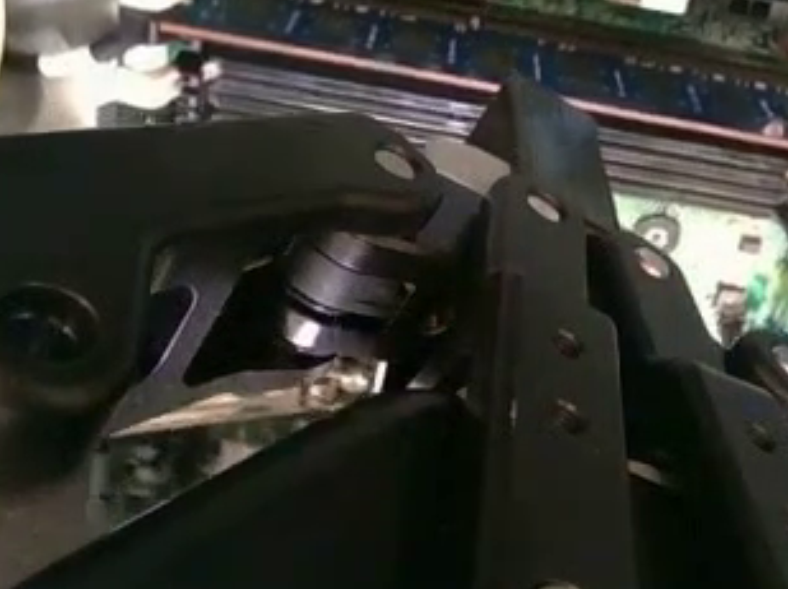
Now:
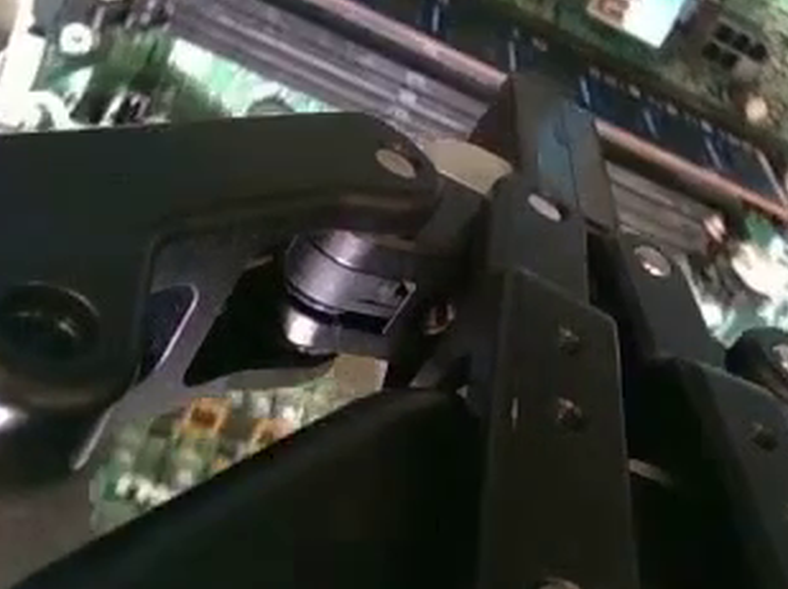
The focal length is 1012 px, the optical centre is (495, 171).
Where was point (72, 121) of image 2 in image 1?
hidden
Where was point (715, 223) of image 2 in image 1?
out of view
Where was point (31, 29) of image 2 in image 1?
hidden
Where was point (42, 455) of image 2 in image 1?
on the gripper
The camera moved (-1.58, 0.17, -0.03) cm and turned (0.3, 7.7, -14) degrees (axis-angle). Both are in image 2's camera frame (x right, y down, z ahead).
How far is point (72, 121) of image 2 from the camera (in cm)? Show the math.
Match in image 1: hidden, so can't triangulate
Estimated depth: about 20.7 cm
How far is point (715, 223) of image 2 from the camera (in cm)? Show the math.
Match in image 1: out of view, so can't triangulate
Estimated depth: about 22.8 cm
